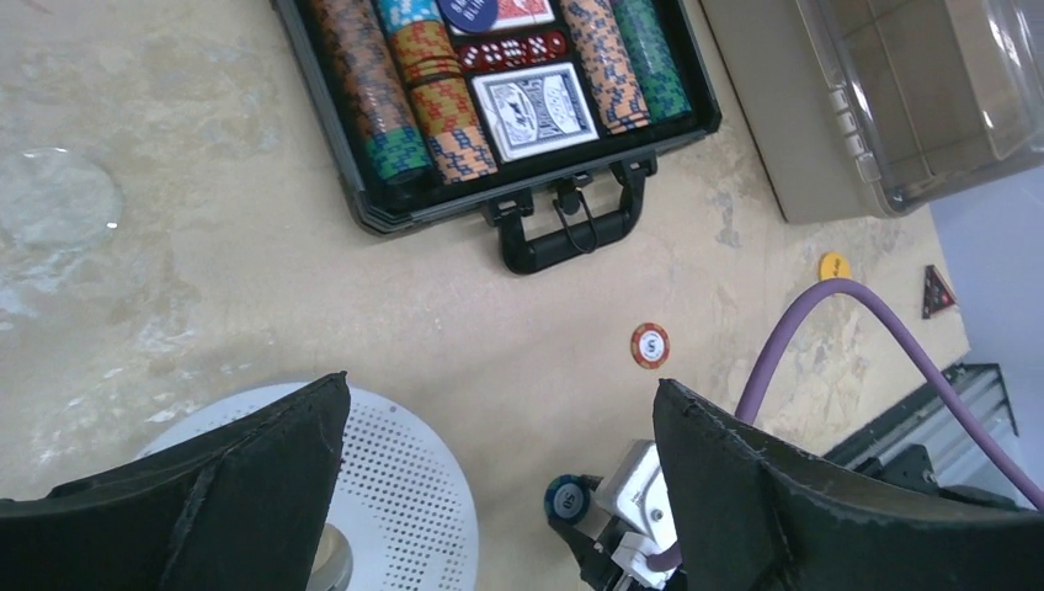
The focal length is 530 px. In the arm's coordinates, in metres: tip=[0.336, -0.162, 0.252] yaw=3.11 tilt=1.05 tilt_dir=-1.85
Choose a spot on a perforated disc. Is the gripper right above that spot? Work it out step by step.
Perforated disc: pixel (400, 504)
Where the gripper would land: (378, 385)
Gap right in the image ≈ 0.007 m
Gap up in the image ≈ -0.066 m
Image right, in the arm's axes = (cos(yaw), sin(yaw)) = (cos(3.11), sin(3.11)) = (-1.000, 0.032)
Image up, in the arm's axes = (-sin(yaw), cos(yaw)) = (-0.032, -1.000)
Move = gap right × image right + gap up × image up = 0.007 × (-1.000, 0.032) + (-0.066) × (-0.032, -1.000) = (-0.005, 0.066) m
Target = tip + move = (0.336, -0.162) + (-0.005, 0.066) = (0.331, -0.096) m
Length of the move = √((-0.005)² + 0.066²) = 0.066 m
Lined up (within 0.02 m)? 0.066 ≥ 0.02, so no
